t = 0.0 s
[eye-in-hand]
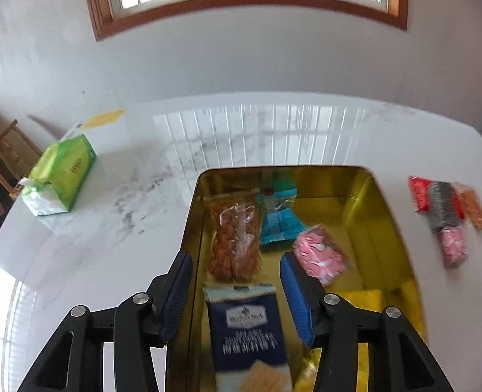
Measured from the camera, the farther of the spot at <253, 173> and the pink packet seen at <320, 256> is the spot at <253, 173>.
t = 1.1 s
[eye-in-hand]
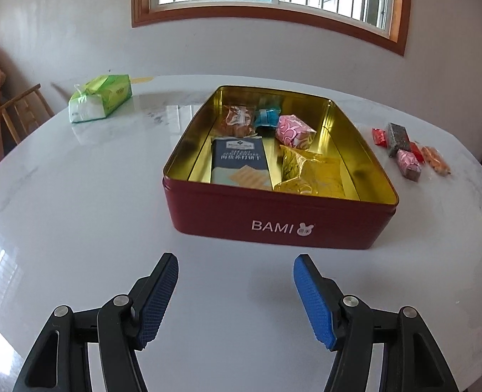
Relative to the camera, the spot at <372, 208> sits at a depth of 13.1 cm.
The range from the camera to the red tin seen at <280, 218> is 14.3 cm.
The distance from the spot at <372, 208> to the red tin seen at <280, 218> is 6.6 cm.
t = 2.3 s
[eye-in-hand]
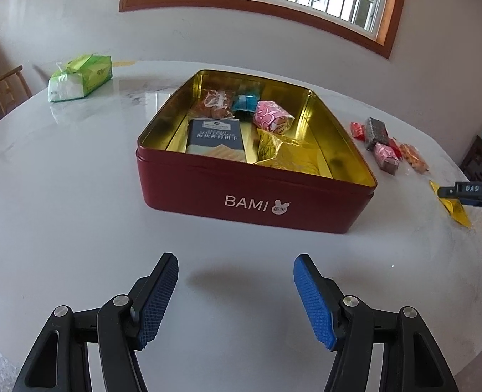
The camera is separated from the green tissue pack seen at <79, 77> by 26.9 cm.
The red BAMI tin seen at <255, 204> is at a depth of 14.8 cm.
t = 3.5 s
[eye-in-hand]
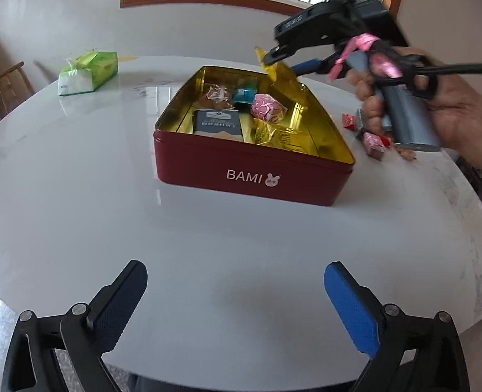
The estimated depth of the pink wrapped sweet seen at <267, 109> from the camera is 27.4 cm.
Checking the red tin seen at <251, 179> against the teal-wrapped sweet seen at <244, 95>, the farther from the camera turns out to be the teal-wrapped sweet.
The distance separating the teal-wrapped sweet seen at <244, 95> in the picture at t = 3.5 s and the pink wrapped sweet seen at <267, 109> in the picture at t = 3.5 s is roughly 6.1 cm.
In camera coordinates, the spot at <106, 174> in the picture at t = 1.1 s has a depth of 21.7 cm.
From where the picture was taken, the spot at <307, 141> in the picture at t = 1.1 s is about 24.8 cm away.
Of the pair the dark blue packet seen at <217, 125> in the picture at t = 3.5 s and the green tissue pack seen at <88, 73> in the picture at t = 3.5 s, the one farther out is the green tissue pack.
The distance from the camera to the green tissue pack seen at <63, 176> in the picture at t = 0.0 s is 24.6 cm.
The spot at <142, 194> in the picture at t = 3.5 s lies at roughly 17.6 cm from the camera.
